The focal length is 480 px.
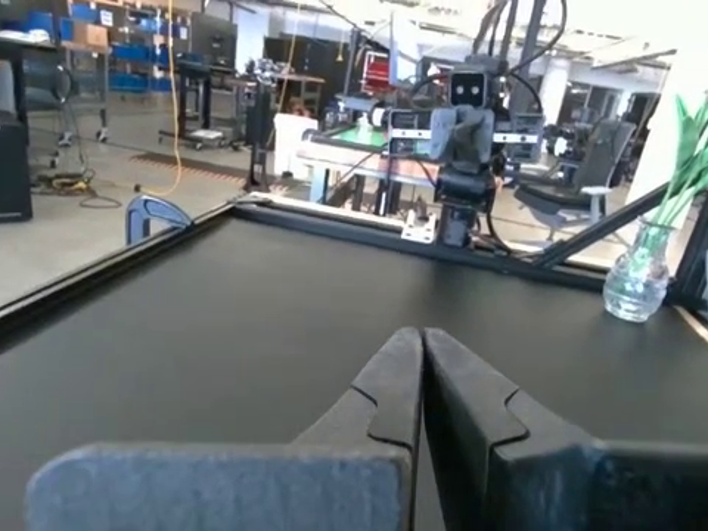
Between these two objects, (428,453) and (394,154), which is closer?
(428,453)

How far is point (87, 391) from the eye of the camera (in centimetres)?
35.1

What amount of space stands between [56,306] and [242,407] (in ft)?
0.738

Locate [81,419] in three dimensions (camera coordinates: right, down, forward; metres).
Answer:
(-0.180, 0.102, 0.323)

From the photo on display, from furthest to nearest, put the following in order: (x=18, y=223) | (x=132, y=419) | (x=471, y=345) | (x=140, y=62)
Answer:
(x=140, y=62)
(x=18, y=223)
(x=471, y=345)
(x=132, y=419)

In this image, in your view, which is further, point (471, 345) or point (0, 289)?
point (0, 289)

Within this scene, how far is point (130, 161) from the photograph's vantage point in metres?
4.751

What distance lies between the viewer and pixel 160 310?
474 mm

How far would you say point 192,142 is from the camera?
551.5cm

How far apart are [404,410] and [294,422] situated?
299mm

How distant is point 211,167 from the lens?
191.53 inches

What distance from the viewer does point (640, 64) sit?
373.6 cm

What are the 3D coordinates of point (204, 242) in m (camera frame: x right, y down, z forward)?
(-0.200, -0.031, 0.656)

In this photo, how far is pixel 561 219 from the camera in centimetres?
308.7

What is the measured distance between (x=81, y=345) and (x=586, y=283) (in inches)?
25.44

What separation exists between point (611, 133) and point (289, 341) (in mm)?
3113

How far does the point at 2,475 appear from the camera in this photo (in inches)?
10.87

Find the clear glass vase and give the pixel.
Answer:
(634, 285)
